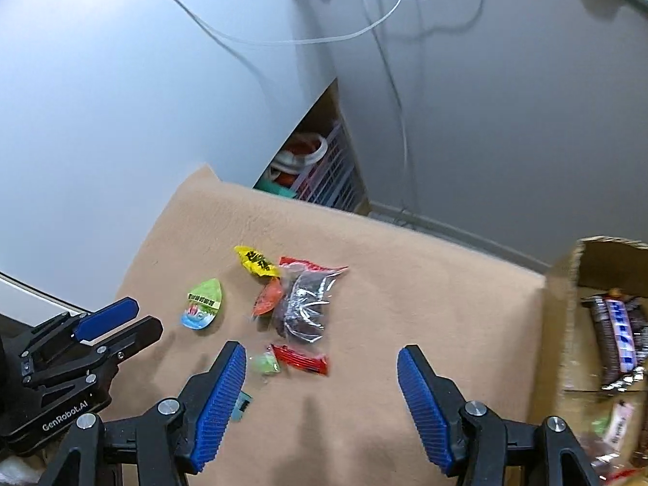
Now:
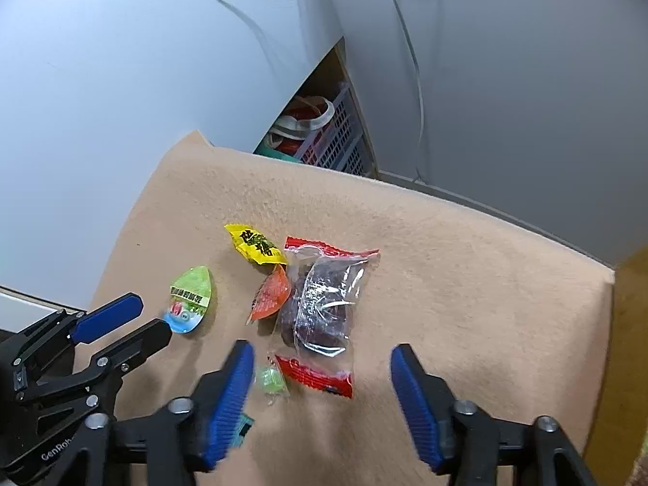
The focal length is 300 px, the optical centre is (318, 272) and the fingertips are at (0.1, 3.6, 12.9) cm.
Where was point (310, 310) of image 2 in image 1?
[296, 307]
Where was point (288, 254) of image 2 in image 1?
[282, 269]
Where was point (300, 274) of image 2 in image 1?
[290, 283]
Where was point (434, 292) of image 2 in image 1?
[389, 296]
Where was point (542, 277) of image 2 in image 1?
[477, 284]
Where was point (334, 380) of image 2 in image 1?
[314, 361]
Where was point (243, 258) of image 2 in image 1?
[247, 272]
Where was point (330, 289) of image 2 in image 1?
[310, 293]
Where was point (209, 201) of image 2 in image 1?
[219, 227]
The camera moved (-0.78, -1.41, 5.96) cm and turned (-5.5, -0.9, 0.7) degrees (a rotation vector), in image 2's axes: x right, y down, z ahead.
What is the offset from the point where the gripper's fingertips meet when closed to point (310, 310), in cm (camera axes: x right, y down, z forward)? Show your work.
In image 1: (296, 307)
Lens distortion: small
Without the rotation = (296, 307) rotated by (5.5, 0.9, -0.7) degrees = (301, 278)
Disparity in y = 278 − 310 = -32 px
Pixels from centre = 278 − 272 = 6 px
Depth = (focal length × move down − pixels from centre × move ahead) ÷ disparity = (300 × (-1.41) − 6 × 5.96) ÷ (-32) = (-423 − 35.76) ÷ (-32) = -458.76 ÷ (-32) = 14.3 cm
Right of the camera = (x − centre x) × depth ÷ focal length = (310 − 318) × 14.3 ÷ 300 = -0.4 cm
Down from the camera = (y − centre y) × depth ÷ focal length = (310 − 272) × 14.3 ÷ 300 = 1.8 cm
Offset = (right, down, depth) − fingertips = (-0.4, 1.8, 14.3) − (0.1, 3.6, 12.9) = (-0.5, -1.8, 1.4) cm
Is that point where the fingertips would close? no
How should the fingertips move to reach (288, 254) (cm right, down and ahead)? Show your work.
In image 1: (282, 269)
Lens distortion: small
Without the rotation = (282, 269) rotated by (5.5, 0.9, -0.7) degrees = (286, 241)
Disparity in y = 241 − 254 = -13 px
Pixels from centre = 241 − 272 = -31 px
Depth = (focal length × move down − pixels from centre × move ahead) ÷ disparity = (300 × (-1.41) − (-31) × 5.96) ÷ (-13) = (-423 − (-184.76)) ÷ (-13) = -238.24 ÷ (-13) = 18.3 cm
Right of the camera = (x − centre x) × depth ÷ focal length = (288 − 318) × 18.3 ÷ 300 = -1.8 cm
Down from the camera = (y − centre y) × depth ÷ focal length = (254 − 272) × 18.3 ÷ 300 = -1.1 cm
Offset = (right, down, depth) − fingertips = (-1.8, -1.1, 18.3) − (0.1, 3.6, 12.9) = (-1.9, -4.7, 5.4) cm
Is that point where the fingertips would close? no
